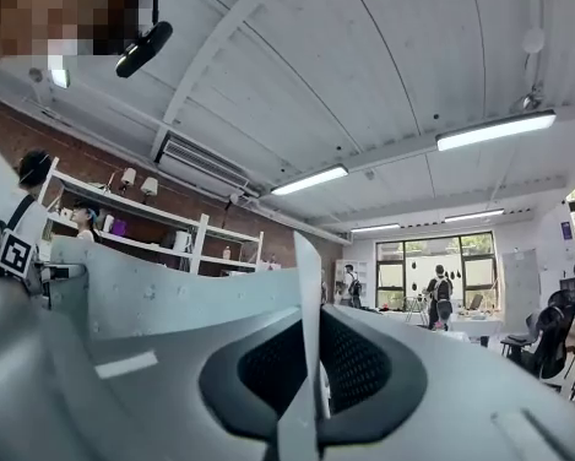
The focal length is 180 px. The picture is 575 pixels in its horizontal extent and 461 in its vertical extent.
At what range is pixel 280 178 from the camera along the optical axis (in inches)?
126.33

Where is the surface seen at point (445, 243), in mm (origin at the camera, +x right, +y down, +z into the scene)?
(4630, 458, 4273)

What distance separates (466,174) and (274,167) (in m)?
3.16

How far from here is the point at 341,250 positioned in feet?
20.96

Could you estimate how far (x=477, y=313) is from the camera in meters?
1.84

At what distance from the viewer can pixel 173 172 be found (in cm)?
277.1

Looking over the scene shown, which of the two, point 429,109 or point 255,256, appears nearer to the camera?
point 429,109

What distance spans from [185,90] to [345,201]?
3.38 metres

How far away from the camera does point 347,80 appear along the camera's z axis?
4.156ft

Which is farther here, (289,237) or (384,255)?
(384,255)

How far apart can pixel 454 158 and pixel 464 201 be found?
1404 mm

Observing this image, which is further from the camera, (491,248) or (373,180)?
(491,248)

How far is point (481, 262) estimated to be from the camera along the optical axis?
136.53 inches

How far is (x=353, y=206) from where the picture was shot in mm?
4032

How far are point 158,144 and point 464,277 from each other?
7.37 metres

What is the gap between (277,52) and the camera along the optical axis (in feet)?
3.72

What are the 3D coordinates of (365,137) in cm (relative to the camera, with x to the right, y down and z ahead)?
(90.2, -110.4, 190.3)

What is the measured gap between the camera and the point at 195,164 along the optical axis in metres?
2.51

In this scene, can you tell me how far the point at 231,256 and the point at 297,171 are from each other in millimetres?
2042

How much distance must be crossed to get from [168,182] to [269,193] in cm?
176.9

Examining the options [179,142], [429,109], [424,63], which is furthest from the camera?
[179,142]

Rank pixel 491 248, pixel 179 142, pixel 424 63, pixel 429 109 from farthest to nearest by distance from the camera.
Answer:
pixel 491 248
pixel 179 142
pixel 429 109
pixel 424 63

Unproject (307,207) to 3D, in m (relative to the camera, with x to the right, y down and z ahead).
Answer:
(0.467, -0.551, 4.452)
